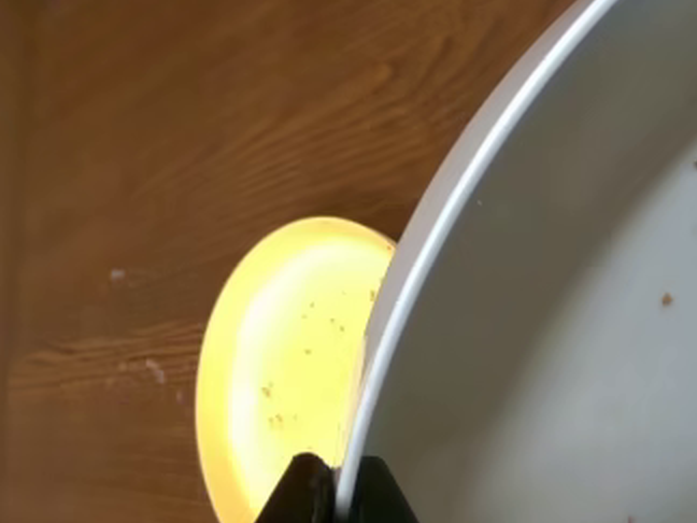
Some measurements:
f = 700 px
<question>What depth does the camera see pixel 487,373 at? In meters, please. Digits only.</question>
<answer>0.112</answer>
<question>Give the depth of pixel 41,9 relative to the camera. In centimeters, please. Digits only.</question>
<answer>74.3</answer>
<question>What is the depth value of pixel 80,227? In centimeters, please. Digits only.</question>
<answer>60.5</answer>
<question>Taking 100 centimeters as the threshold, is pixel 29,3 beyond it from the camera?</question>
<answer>no</answer>
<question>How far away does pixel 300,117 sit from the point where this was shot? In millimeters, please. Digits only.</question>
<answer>425</answer>
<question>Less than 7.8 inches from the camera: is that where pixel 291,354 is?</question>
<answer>no</answer>
